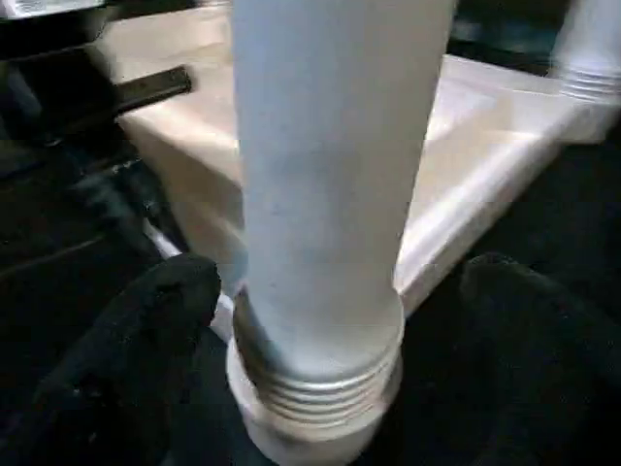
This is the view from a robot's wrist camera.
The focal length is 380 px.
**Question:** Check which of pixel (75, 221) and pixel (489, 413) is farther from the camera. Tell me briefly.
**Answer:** My answer is pixel (75, 221).

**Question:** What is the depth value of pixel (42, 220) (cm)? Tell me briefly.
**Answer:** Roughly 25.3 cm.

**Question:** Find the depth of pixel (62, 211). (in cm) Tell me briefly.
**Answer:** It's 26.1 cm away.

